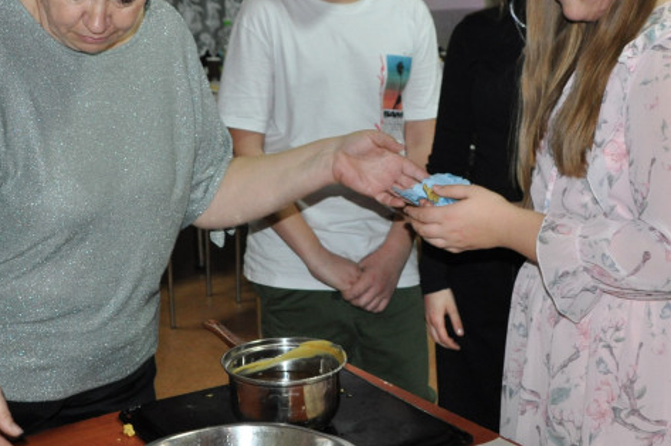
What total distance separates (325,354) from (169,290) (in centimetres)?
307

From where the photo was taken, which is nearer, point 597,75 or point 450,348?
point 597,75

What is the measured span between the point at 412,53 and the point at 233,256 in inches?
121

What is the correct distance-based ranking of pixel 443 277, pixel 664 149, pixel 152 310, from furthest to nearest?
pixel 443 277 → pixel 152 310 → pixel 664 149

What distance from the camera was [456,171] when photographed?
7.23 feet

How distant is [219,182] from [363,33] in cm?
75

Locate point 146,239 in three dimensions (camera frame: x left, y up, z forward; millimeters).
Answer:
(271, -22, 1553)

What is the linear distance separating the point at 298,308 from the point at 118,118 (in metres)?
0.96

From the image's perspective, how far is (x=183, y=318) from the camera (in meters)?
4.57

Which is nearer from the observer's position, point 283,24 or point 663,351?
point 663,351

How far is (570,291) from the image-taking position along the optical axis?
1.48m

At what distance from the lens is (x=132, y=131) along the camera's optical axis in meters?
1.52

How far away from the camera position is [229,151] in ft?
5.71

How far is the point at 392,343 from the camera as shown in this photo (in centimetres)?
245

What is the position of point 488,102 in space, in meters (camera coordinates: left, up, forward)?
(-0.31, 0.24, 2.09)

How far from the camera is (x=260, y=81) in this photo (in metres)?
2.30

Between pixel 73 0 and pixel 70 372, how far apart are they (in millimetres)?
525

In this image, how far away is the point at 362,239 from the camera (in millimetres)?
2365

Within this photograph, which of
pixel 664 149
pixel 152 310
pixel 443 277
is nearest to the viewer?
pixel 664 149

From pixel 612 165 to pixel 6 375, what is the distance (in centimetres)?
89

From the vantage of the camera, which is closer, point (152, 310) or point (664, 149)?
point (664, 149)

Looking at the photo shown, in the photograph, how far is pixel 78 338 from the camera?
5.01ft

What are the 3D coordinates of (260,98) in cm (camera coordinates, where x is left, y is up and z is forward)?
(16, 27, 231)
